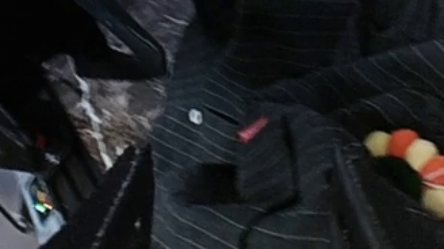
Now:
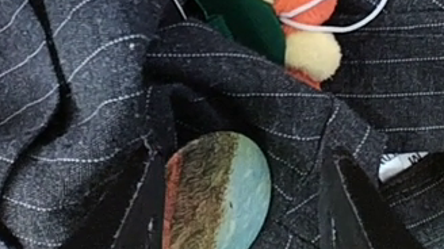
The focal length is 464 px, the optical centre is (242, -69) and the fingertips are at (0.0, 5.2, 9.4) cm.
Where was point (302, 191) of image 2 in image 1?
out of view
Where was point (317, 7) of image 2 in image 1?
out of view
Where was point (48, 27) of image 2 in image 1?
[295, 162]
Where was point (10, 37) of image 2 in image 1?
[271, 167]
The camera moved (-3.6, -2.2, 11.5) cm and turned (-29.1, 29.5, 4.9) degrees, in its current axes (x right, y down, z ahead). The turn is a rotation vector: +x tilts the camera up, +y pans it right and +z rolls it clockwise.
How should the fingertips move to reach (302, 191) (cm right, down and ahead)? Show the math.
Same point in image 1: out of view, so can't triangulate
Estimated depth ≈ 11.0 cm
Right of the camera ≈ 1.6 cm
Down from the camera ≈ 6.9 cm
Offset = (right, down, depth) - fingertips = (1.6, 6.9, 11.0) - (0.0, 5.2, 9.4) = (1.6, 1.7, 1.6) cm
If I closed now, would that point be between the fingertips? no
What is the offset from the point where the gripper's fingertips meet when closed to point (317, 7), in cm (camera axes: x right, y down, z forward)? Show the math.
Same point in image 1: out of view, so can't triangulate
Estimated depth ≈ 13.1 cm
Right of the camera = (x - centre x) · depth / focal length = (317 - 242) · 13.1 / 464 = 2.1 cm
Down from the camera = (y - centre y) · depth / focal length = (7 - (-69)) · 13.1 / 464 = 2.1 cm
Offset = (right, down, depth) - fingertips = (2.1, 2.1, 13.1) - (0.0, 5.2, 9.4) = (2.1, -3.1, 3.7) cm
If I closed now, would that point be between the fingertips? no
